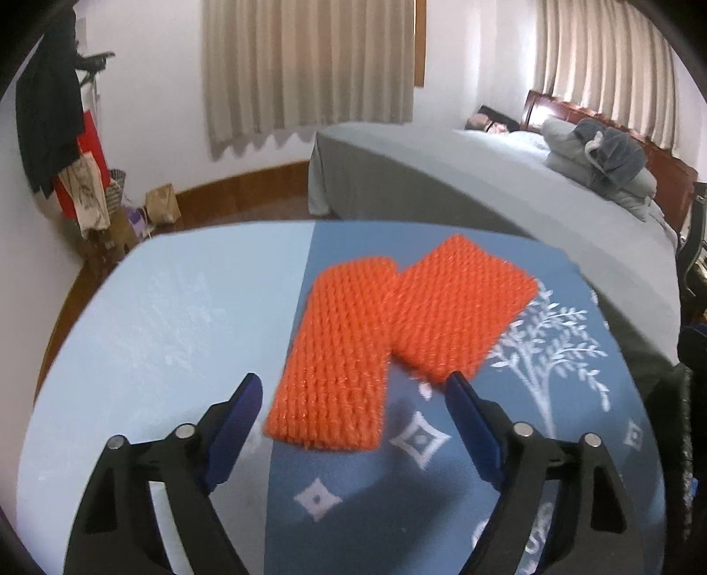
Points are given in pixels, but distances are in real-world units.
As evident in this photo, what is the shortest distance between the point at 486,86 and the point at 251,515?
10.854 feet

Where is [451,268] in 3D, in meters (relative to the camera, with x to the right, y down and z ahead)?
(0.081, -0.027, 0.212)

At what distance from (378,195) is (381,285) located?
0.891 m

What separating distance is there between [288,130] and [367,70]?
2.416 feet

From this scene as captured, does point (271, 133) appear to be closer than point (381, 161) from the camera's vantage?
No

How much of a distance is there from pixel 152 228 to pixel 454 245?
1915 mm

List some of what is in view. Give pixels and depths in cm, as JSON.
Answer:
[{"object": "blue-clothed desk", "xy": [177, 336], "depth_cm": 18.0}]

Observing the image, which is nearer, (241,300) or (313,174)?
(241,300)

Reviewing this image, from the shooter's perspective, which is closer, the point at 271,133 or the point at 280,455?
the point at 280,455

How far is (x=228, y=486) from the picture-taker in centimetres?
10.8

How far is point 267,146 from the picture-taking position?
1.602 m

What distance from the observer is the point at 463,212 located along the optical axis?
62.9 centimetres

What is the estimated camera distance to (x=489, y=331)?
0.172m

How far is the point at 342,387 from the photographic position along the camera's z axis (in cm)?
12.9

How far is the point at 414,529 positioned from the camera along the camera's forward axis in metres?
0.096

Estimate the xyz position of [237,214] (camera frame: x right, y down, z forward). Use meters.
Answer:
(-0.762, -0.575, 1.612)

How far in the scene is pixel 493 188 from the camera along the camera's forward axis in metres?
0.594

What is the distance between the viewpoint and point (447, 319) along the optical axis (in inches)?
6.87
